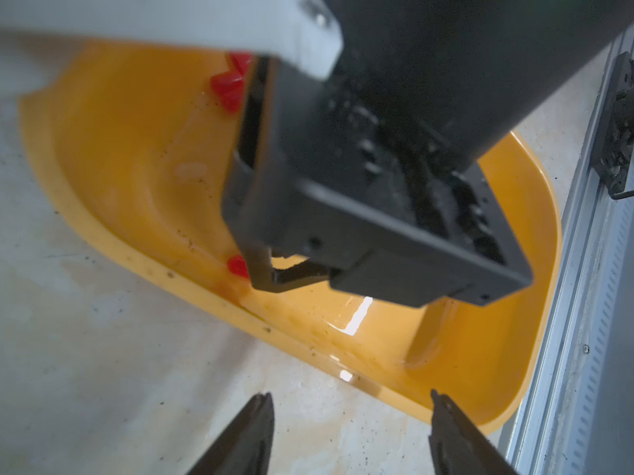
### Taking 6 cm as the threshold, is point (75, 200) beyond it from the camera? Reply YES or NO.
YES

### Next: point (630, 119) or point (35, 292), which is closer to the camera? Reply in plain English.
From the camera's viewpoint, the closer of point (630, 119) and point (35, 292) is point (35, 292).

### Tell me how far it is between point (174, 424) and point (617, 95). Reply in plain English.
From point (174, 424) to point (617, 95) it is 57.0 cm.

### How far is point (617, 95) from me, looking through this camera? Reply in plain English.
From where the picture was taken, point (617, 95) is about 32.4 cm away.

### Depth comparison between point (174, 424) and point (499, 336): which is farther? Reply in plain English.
Of point (174, 424) and point (499, 336), the camera is farther from point (499, 336).

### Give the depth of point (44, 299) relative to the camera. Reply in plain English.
Judging by eye, point (44, 299) is 12.2 cm from the camera.

